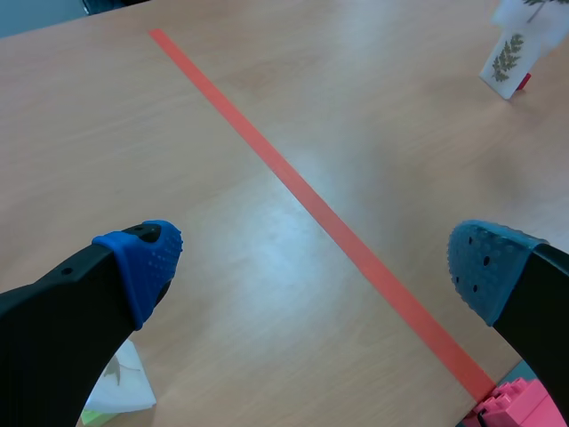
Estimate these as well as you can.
How far does the pink brick at (516, 405) lie from the point of view of this shot (cm)? -> 20.8
Estimate the real-world distance between the pink brick at (516, 405) and the spot at pixel (272, 286). (in cm) -> 17.6
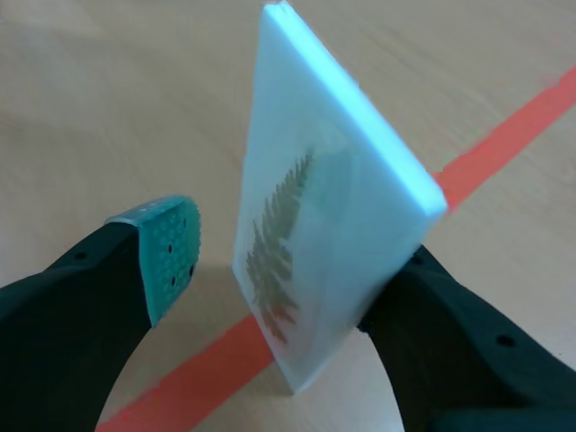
How far does the fern-like compound leaf at (283, 218) lie from the point of view of this shot (cm)? -> 8.7
Estimate the real-world distance between the spot at pixel (457, 214) and the spot at pixel (497, 208). (in cm) -> 2.4
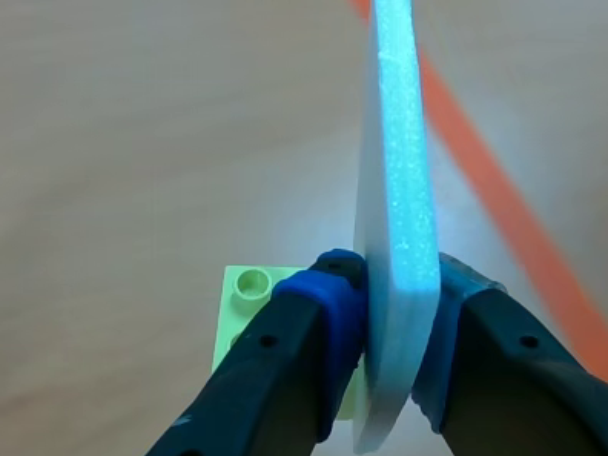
How far does the spot at pixel (65, 228) lie from the point of view of this shot (cm)? -> 25.8
Estimate the real-world distance between the card at (393, 132) and the spot at pixel (324, 356). (in cm) -> 4.0
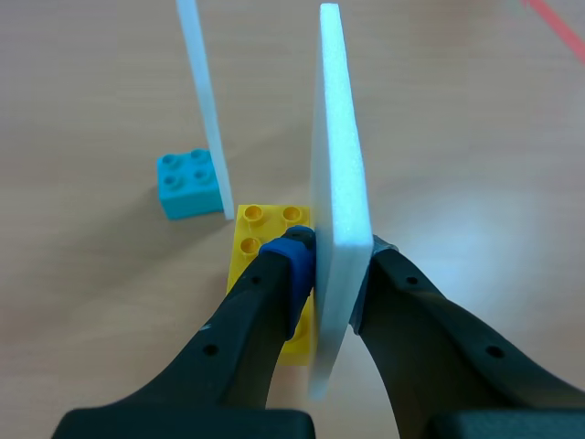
How far does the yellow brick at (259, 229) lie from the point of view of this shot (cm)? -> 16.7
Estimate the real-world distance between the yellow brick at (259, 229) and the spot at pixel (221, 265). (in cm) -> 3.5
